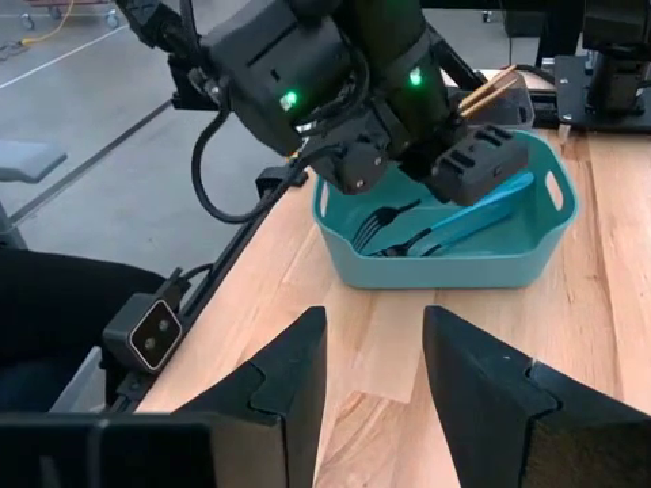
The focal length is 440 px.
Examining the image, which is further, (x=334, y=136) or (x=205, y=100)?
(x=205, y=100)

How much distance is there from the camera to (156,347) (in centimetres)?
34.1

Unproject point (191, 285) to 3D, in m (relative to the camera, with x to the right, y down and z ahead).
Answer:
(-0.130, 0.040, 0.432)

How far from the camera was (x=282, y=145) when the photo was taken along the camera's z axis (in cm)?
25.7

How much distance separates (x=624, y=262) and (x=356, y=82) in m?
0.29

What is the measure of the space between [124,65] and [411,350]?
3.82 m

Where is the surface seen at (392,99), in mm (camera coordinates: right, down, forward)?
(42, -90, 271)

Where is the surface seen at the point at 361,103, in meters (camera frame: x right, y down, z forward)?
(0.021, -0.082, 0.256)

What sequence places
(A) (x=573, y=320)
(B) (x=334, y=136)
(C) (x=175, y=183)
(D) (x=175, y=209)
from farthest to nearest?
(C) (x=175, y=183)
(D) (x=175, y=209)
(A) (x=573, y=320)
(B) (x=334, y=136)

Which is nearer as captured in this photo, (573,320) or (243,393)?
(243,393)

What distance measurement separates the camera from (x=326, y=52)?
23.8 centimetres

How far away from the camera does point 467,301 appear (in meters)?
0.36

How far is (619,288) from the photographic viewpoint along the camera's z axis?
35.5cm

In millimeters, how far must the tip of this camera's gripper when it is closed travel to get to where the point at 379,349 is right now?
244

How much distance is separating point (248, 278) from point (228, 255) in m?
0.04

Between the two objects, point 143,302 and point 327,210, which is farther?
point 327,210

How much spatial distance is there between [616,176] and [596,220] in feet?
0.27

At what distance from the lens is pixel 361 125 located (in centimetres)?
28.2

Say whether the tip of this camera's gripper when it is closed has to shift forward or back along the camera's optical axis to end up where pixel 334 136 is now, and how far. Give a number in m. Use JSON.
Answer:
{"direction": "forward", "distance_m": 0.175}

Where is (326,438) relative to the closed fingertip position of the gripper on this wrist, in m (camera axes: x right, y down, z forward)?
(-0.014, 0.112, 0.187)

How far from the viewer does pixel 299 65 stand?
9.28 inches

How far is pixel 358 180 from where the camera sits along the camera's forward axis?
0.968 ft

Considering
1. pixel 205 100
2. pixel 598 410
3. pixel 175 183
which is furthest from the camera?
pixel 175 183

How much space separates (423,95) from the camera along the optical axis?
27.5 centimetres

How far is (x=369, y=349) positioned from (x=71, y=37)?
501.2 cm

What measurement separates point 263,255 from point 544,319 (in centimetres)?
26.1

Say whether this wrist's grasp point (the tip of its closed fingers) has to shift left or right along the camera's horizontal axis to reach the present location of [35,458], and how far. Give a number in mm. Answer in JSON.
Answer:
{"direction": "left", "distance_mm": 37}
